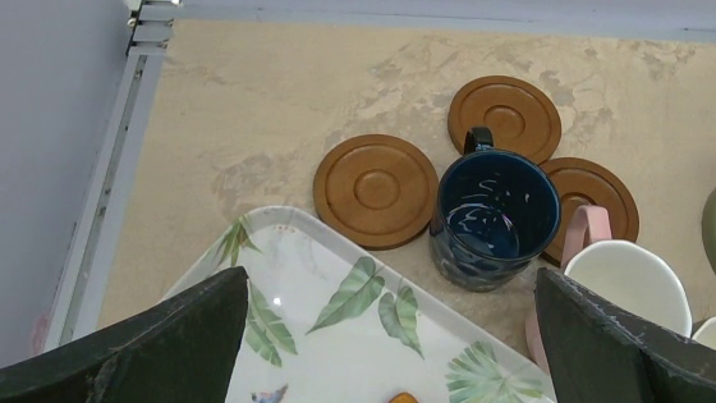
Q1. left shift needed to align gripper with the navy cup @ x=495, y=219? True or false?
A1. false

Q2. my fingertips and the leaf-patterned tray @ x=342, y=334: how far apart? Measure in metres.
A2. roughly 0.250 m

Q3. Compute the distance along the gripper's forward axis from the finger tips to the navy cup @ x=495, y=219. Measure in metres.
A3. Estimated 0.180 m.

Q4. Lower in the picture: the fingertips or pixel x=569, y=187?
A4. The fingertips are lower in the picture.

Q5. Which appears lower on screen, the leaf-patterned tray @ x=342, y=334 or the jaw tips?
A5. The leaf-patterned tray @ x=342, y=334 is lower in the image.

